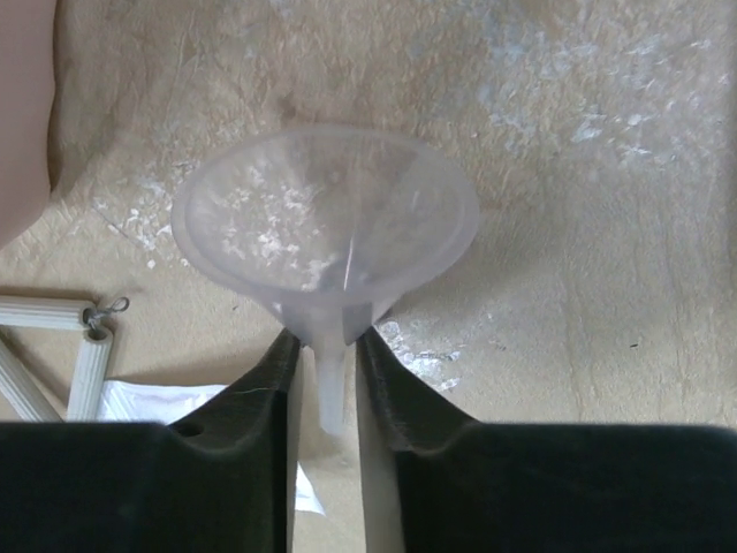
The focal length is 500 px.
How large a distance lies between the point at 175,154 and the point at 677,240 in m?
0.136

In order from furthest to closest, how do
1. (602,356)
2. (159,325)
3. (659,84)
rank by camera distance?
1. (159,325)
2. (602,356)
3. (659,84)

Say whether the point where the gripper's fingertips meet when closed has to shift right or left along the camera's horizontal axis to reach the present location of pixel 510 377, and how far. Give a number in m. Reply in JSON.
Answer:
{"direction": "right", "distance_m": 0.055}

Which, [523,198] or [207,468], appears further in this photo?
[523,198]

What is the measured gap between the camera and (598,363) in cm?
14.9

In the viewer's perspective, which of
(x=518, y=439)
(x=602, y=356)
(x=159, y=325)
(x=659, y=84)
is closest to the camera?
(x=518, y=439)

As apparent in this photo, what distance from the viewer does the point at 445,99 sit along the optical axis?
123mm

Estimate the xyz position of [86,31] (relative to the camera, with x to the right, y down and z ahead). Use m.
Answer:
(-0.076, -0.066, 0.129)

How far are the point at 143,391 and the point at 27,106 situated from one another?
106mm

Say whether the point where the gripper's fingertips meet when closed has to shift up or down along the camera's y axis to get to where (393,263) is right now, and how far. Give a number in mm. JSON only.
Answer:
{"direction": "up", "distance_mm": 21}

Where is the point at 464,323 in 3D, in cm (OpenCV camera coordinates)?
(2.8, 1.4, 15.0)

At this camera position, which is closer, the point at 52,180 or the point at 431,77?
the point at 431,77

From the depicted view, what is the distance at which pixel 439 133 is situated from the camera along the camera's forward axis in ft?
0.417

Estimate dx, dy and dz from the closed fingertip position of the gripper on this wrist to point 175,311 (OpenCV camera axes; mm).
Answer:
(-54, -6, 18)

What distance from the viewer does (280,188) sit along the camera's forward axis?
0.460 ft

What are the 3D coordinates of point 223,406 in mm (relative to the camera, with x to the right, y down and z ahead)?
(-25, 22, 85)

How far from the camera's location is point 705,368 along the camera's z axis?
144 millimetres

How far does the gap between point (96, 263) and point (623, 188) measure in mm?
160

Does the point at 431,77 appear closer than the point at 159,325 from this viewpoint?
Yes

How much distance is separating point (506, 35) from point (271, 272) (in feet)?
0.285

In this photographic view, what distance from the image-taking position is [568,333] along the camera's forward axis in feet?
0.479

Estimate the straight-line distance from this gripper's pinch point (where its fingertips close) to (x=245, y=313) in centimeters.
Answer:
3.2

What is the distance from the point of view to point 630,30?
0.111 meters

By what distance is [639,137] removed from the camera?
120mm

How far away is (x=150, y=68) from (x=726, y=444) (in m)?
0.144

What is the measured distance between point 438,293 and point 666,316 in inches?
2.39

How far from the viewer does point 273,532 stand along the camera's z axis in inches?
2.48
